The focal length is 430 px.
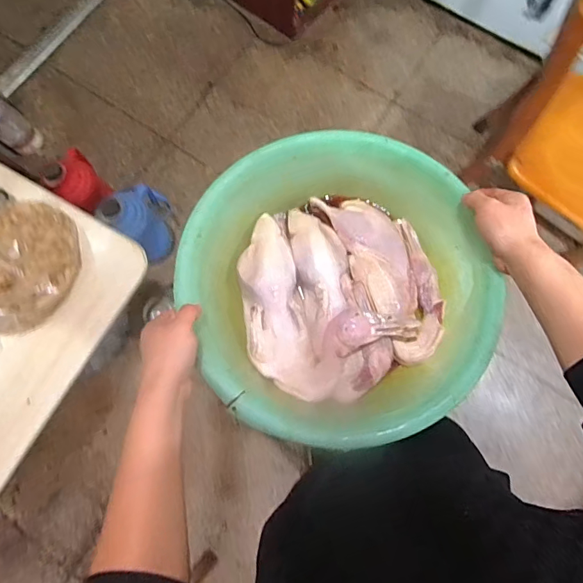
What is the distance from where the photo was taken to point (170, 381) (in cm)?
46.3

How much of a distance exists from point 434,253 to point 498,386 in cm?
98.0

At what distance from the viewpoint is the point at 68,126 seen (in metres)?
1.553

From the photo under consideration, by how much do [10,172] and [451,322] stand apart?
1040mm

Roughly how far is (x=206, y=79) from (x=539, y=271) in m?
1.496

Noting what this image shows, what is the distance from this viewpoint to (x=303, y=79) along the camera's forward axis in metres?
1.572

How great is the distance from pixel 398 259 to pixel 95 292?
2.193 ft

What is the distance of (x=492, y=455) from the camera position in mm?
1429

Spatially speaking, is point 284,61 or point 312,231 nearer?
point 312,231

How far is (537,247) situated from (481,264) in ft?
0.286

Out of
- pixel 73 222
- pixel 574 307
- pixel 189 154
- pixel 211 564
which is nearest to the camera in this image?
pixel 574 307

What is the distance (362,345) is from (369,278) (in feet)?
0.329

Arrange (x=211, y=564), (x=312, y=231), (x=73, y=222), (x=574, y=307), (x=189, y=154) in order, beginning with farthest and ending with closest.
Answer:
(x=189, y=154)
(x=211, y=564)
(x=73, y=222)
(x=312, y=231)
(x=574, y=307)

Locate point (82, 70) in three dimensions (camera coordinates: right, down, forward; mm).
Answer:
(-829, -883, 1589)

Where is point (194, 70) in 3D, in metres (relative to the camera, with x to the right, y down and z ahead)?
(-0.383, -0.876, 1.578)

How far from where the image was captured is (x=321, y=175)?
671 mm

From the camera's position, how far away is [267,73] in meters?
1.573

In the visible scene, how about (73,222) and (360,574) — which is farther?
(73,222)

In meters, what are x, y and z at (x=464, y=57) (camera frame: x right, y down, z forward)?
(0.708, -0.961, 1.637)

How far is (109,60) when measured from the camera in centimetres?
159.9

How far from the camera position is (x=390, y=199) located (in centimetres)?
67.4

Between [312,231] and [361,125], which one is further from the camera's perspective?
[361,125]

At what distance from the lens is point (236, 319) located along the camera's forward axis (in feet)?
2.162
